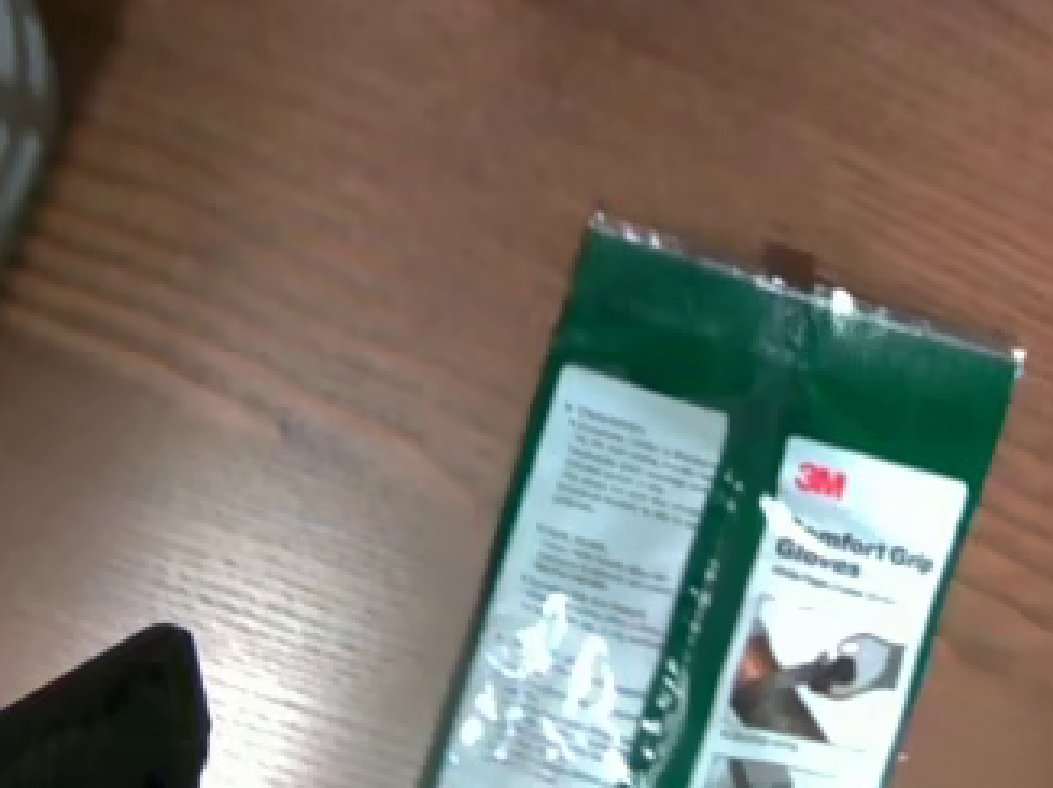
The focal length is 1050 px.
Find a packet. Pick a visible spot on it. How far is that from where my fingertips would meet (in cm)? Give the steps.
Where the fingertips would meet: pixel (628, 684), depth ≈ 9.5 cm
Packet: pixel (763, 421), depth ≈ 31.0 cm
Forward = object depth − fingertip depth = 31.0 − 9.5 = 21.5 cm
Right of the fingertips ≈ 3.8 cm
Down from the fingertips ≈ -0.2 cm
Total distance = √(forward² + right² + down²) = √(21.5² + 3.8² + (-0.2)²) = 21.8 cm
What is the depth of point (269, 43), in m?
0.291
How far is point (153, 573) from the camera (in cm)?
29.5
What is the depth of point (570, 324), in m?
0.307
